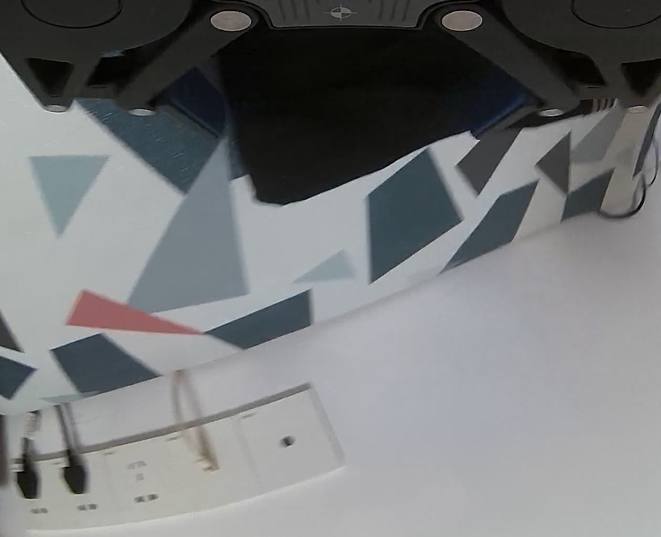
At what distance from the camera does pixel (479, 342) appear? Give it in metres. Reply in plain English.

The camera is 0.413 m from pixel (479, 342).

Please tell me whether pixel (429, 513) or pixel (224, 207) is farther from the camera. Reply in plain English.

The more distant is pixel (429, 513).

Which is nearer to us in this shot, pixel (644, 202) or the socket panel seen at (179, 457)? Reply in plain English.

The socket panel seen at (179, 457), by the look of it.

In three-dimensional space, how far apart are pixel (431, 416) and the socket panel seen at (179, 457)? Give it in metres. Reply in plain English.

Somewhere around 0.265 m.

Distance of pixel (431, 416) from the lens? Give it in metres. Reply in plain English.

Around 0.377 m.

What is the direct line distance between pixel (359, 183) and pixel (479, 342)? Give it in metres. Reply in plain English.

About 0.248 m.

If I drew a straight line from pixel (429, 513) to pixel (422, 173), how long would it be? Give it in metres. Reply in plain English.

My estimate is 0.316 m.

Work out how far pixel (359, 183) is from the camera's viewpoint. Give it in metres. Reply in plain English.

Approximately 0.272 m.

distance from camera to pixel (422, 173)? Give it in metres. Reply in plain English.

Approximately 0.288 m.

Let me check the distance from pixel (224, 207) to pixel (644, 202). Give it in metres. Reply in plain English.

It comes to 0.647 m.

